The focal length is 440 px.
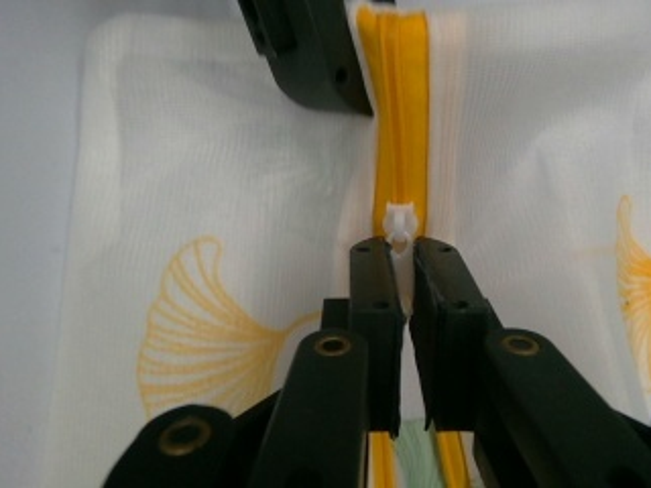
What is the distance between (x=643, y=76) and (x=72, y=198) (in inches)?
6.29

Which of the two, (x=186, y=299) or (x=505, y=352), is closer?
(x=505, y=352)

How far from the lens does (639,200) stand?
0.12m

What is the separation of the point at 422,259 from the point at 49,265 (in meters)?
0.09

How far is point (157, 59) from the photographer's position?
4.94 inches

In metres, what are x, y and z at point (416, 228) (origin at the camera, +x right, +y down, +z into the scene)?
(0.019, -0.003, 0.093)

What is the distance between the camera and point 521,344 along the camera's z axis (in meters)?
0.06

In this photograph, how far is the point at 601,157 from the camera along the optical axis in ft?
0.38

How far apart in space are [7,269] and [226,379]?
2.43 inches

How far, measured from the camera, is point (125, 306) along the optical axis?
111mm

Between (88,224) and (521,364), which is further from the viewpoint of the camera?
(88,224)

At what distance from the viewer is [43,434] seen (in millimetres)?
104

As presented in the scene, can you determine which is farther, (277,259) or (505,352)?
(277,259)

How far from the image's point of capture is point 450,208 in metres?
0.11

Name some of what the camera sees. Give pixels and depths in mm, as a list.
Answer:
- orange zip (401, 104): 99 mm

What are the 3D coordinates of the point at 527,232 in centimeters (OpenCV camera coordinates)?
(5.0, -0.3, 10.5)

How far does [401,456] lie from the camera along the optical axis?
0.313 feet
